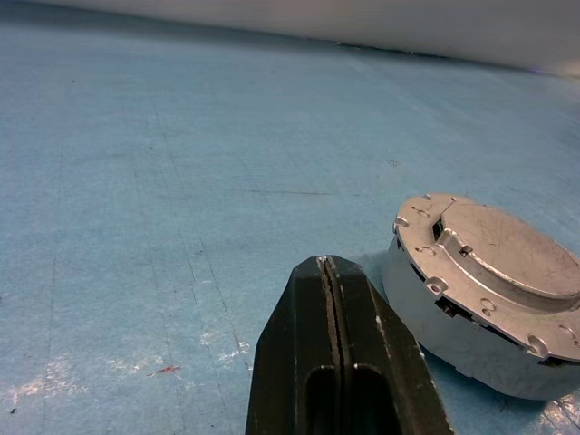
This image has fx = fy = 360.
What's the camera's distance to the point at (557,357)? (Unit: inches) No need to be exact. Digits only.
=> 4
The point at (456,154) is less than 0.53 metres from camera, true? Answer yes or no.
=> Yes.
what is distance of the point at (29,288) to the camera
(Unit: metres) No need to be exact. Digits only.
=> 0.13
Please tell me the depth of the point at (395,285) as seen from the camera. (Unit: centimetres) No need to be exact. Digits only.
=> 14
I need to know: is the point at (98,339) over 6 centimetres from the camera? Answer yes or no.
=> Yes.
